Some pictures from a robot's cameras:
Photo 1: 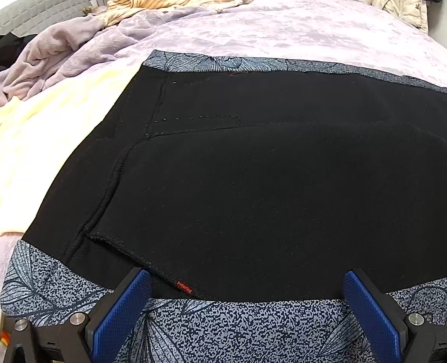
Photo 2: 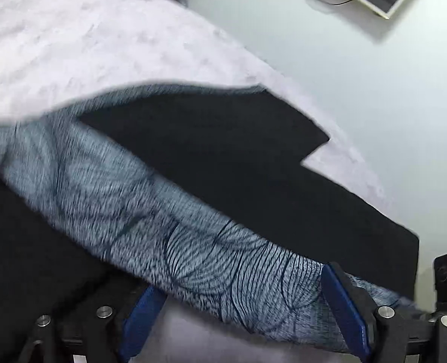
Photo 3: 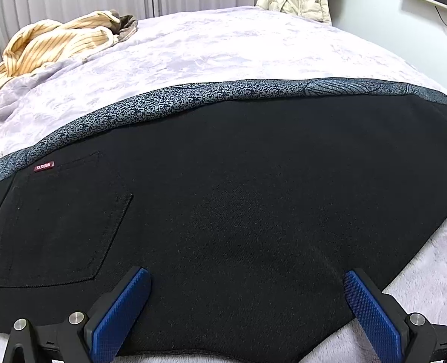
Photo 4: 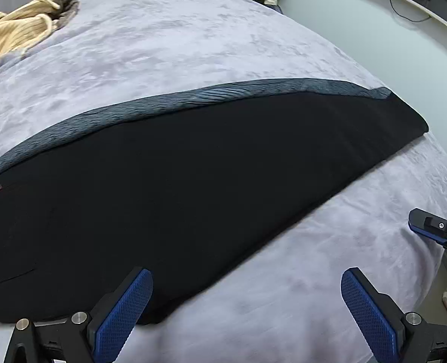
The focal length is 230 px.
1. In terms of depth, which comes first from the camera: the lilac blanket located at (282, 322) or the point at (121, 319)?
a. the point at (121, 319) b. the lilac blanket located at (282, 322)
a
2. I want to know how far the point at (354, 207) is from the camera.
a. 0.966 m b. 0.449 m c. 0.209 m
c
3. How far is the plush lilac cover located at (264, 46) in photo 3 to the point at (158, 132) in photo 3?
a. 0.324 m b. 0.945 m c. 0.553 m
a
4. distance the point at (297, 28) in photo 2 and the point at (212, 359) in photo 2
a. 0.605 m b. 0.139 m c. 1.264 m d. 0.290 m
c
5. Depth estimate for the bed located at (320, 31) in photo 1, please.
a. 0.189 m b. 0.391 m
b
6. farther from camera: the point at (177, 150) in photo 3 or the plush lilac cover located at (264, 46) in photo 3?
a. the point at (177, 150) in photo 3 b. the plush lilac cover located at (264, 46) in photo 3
b
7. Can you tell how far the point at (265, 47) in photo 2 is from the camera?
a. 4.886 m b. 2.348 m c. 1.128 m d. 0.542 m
c
